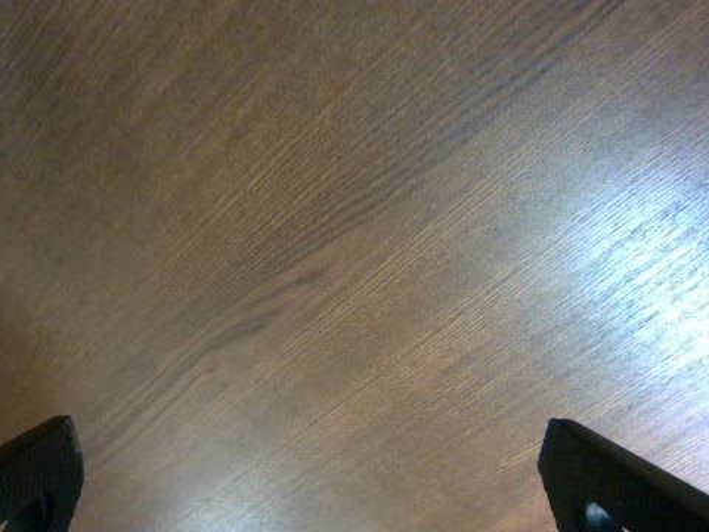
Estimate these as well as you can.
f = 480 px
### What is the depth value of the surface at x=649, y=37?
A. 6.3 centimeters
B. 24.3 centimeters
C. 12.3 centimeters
B

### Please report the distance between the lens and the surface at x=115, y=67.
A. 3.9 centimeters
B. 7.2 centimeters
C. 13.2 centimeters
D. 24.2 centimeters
D

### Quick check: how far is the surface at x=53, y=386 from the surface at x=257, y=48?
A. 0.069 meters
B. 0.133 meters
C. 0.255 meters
C

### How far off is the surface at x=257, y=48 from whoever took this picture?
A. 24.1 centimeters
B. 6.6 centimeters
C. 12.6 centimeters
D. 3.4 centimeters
A

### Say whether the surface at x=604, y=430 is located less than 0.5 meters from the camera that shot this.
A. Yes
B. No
A

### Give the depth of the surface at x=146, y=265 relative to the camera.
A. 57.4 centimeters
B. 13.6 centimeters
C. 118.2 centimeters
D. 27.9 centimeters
D

